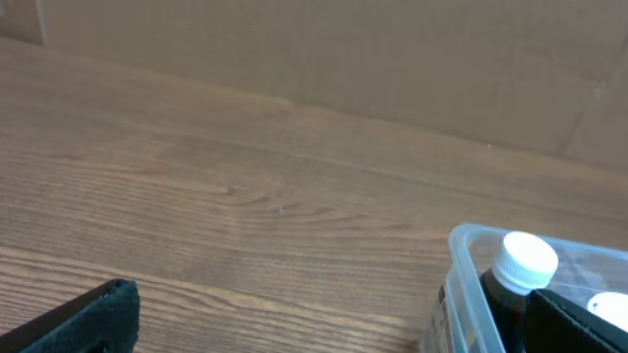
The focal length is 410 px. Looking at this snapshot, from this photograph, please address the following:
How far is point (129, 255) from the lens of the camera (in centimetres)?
30.8

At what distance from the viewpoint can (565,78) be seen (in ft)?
1.853

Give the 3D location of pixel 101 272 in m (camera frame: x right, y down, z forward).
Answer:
(-0.149, 0.067, 0.291)

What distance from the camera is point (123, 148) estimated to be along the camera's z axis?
0.423 metres

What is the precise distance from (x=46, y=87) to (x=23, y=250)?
0.286m

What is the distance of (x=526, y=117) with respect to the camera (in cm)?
60.2

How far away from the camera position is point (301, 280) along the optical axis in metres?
0.319

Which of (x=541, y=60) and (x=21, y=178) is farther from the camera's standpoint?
(x=541, y=60)

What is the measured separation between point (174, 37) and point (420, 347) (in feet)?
1.707

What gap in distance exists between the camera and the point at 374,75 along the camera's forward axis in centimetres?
58.9

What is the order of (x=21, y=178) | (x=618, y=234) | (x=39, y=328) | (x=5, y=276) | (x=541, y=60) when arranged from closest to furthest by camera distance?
(x=39, y=328), (x=5, y=276), (x=21, y=178), (x=618, y=234), (x=541, y=60)

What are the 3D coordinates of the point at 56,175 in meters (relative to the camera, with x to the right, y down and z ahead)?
(-0.229, -0.001, 0.368)

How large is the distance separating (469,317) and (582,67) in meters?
0.522

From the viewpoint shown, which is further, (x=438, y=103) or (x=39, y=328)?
(x=438, y=103)

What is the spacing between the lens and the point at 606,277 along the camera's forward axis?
10.33 inches

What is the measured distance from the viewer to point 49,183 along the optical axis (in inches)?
14.05

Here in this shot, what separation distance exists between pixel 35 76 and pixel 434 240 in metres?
0.522

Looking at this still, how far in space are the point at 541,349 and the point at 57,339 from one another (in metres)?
0.096

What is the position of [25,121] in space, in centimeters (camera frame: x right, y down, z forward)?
(-30.1, -5.8, 43.0)

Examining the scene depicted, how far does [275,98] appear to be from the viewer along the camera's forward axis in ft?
1.981

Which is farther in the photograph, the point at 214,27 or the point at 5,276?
the point at 214,27

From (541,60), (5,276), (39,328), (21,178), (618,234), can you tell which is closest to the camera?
(39,328)

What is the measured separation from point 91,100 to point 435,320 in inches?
18.15
